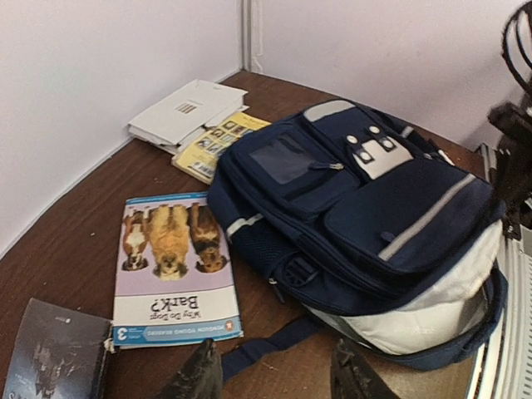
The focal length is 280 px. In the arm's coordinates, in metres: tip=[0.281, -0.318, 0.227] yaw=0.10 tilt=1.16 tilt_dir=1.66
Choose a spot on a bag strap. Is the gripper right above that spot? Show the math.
Bag strap: at (246, 355)
Spot straight below the gripper: (272, 394)
Gap right in the picture ≈ -0.030 m
Gap up in the picture ≈ 0.043 m
Picture right, in the arm's axes = (cos(yaw), sin(yaw)) = (cos(0.10), sin(0.10)) = (0.995, 0.100)
Picture up, in the arm's axes = (-sin(yaw), cos(yaw)) = (-0.100, 0.995)
Move = gap right * picture right + gap up * picture up = -0.030 * (0.995, 0.100) + 0.043 * (-0.100, 0.995) = (-0.034, 0.040) m
Goal = tip + move = (0.281, -0.318) + (-0.034, 0.040) = (0.247, -0.278) m
Distance to move = sqrt((-0.034)^2 + 0.040^2) = 0.052 m
Lined up (within 0.02 m)? 0.052 >= 0.02, so no
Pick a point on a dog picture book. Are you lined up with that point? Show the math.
Dog picture book: at (174, 290)
Spot straight below the gripper: (272, 394)
Gap right in the picture ≈ -0.121 m
Gap up in the picture ≈ 0.115 m
Picture right, in the arm's axes = (cos(yaw), sin(yaw)) = (cos(0.10), sin(0.10)) = (0.995, 0.100)
Picture up, in the arm's axes = (-sin(yaw), cos(yaw)) = (-0.100, 0.995)
Move = gap right * picture right + gap up * picture up = -0.121 * (0.995, 0.100) + 0.115 * (-0.100, 0.995) = (-0.132, 0.102) m
Goal = tip + move = (0.281, -0.318) + (-0.132, 0.102) = (0.149, -0.216) m
Distance to move = sqrt((-0.132)^2 + 0.102^2) = 0.167 m
Lined up (within 0.02 m)? 0.167 >= 0.02, so no
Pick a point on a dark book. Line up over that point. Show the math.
Dark book: at (60, 357)
Spot straight below the gripper: (272, 394)
Gap right in the picture ≈ -0.253 m
Gap up in the picture ≈ 0.000 m
Picture right, in the arm's axes = (cos(yaw), sin(yaw)) = (cos(0.10), sin(0.10)) = (0.995, 0.100)
Picture up, in the arm's axes = (-sin(yaw), cos(yaw)) = (-0.100, 0.995)
Move = gap right * picture right + gap up * picture up = -0.253 * (0.995, 0.100) + 0.000 * (-0.100, 0.995) = (-0.252, -0.025) m
Goal = tip + move = (0.281, -0.318) + (-0.252, -0.025) = (0.029, -0.343) m
Distance to move = sqrt((-0.252)^2 + (-0.025)^2) = 0.253 m
Already lined up (within 0.02 m)? 0.253 >= 0.02, so no
